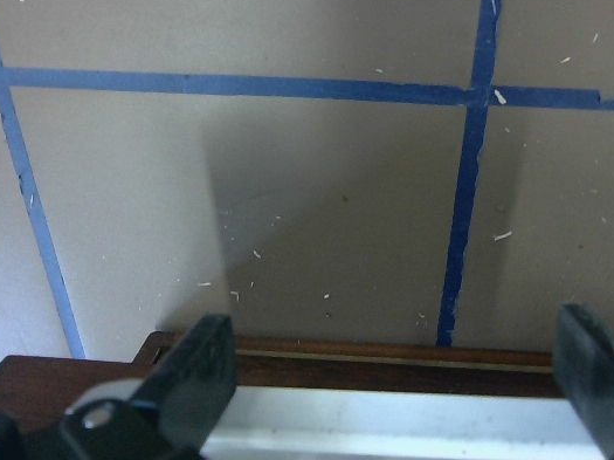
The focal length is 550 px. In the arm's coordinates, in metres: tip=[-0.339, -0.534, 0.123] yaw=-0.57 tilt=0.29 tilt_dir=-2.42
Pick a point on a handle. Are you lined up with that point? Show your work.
Handle: pixel (377, 418)
Spot straight below the gripper: (398, 137)
Offset right in the picture ≈ -0.003 m
Offset up in the picture ≈ -0.023 m
Picture right, in the arm's axes = (cos(yaw), sin(yaw)) = (cos(-0.57), sin(-0.57)) = (0.842, -0.540)
Picture up, in the arm's axes = (-sin(yaw), cos(yaw)) = (0.540, 0.842)
Move = offset right * picture right + offset up * picture up = -0.003 * (0.842, -0.540) + (-0.023) * (0.540, 0.842) = (-0.015, -0.018) m
Goal = tip + move = (-0.339, -0.534) + (-0.015, -0.018) = (-0.354, -0.552) m
Distance to move = sqrt((-0.015)^2 + (-0.018)^2) = 0.023 m
Lined up (within 0.02 m)? 0.023 >= 0.02, so no
